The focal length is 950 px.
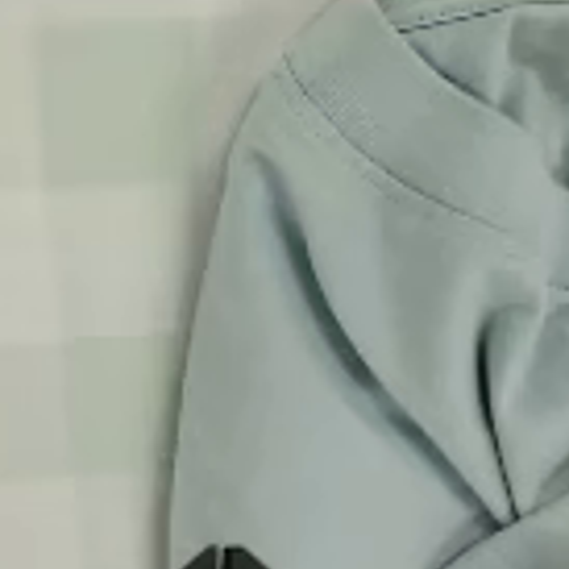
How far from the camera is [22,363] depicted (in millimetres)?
273

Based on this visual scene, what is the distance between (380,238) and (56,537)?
136 mm

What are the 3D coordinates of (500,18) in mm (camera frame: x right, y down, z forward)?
(59, -73, 279)

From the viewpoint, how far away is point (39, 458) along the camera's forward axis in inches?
11.04

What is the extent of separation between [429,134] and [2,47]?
0.121m

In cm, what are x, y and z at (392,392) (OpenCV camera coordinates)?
(3.4, 3.4, 29.8)

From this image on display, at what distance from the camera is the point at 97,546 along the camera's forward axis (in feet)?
0.956

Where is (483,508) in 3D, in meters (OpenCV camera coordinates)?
(0.067, 0.075, 0.318)

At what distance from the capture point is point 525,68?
286 millimetres

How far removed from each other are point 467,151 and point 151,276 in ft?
0.321

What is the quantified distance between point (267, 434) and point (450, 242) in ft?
0.261

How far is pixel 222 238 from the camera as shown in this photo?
0.906ft

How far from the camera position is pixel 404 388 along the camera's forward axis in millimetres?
298

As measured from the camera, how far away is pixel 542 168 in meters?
0.294

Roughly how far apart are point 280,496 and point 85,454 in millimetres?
63

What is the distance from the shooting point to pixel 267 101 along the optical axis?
27.2cm

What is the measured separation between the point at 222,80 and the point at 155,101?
0.019 metres

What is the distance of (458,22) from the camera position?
280 mm
